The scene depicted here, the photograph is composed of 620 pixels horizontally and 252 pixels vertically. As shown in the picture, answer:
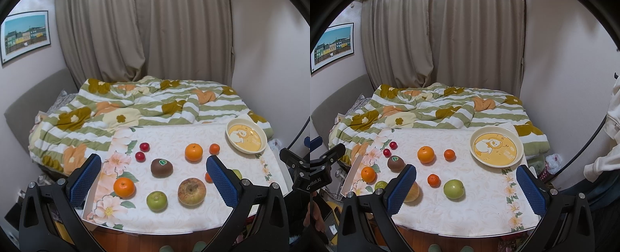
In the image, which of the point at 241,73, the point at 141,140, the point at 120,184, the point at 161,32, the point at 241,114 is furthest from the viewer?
the point at 161,32

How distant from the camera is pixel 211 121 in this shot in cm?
78.0

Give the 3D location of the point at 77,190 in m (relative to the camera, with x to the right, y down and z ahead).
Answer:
(-0.053, 0.046, 0.065)

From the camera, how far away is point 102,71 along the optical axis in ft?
4.291

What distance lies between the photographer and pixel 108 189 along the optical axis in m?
0.324

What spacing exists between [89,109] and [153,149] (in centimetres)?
77.7

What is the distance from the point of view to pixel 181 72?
145.7 centimetres

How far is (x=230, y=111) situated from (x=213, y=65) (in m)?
0.838

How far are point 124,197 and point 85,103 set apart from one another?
3.237 ft

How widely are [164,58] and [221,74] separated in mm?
791

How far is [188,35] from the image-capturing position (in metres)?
1.094

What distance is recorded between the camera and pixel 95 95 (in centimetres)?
105.3

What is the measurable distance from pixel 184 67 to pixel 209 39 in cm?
49.5

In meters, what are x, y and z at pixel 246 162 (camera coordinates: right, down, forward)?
(0.319, 0.132, 0.338)

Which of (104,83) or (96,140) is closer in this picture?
(96,140)

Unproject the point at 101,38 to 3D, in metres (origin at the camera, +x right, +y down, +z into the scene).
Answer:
(-0.606, -0.977, 1.061)

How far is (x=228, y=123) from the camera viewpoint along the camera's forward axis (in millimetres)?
452

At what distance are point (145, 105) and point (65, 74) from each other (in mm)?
1196

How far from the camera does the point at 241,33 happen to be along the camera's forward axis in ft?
2.608

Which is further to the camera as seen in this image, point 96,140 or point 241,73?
point 241,73

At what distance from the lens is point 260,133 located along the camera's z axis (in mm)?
397

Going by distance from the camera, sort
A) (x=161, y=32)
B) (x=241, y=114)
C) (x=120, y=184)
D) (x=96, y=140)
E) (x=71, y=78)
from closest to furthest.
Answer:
(x=120, y=184) → (x=96, y=140) → (x=241, y=114) → (x=161, y=32) → (x=71, y=78)
